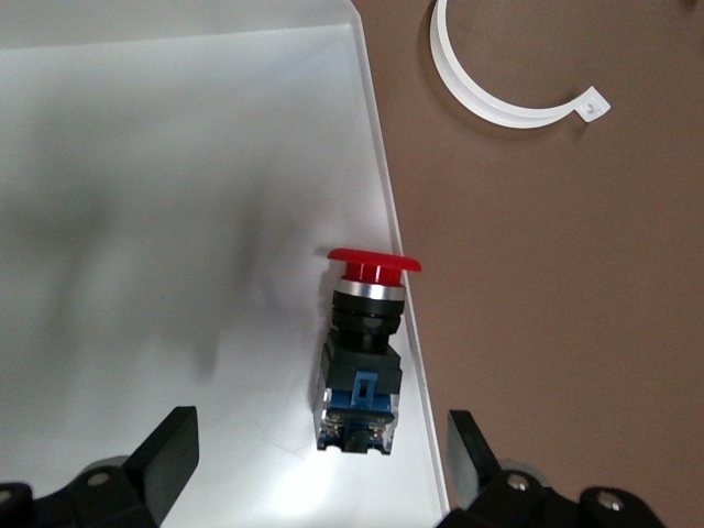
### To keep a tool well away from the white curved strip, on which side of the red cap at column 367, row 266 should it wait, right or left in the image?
left

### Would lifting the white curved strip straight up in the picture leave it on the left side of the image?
no

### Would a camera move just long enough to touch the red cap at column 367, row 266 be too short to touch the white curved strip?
yes

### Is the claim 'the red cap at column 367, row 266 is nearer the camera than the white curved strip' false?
no

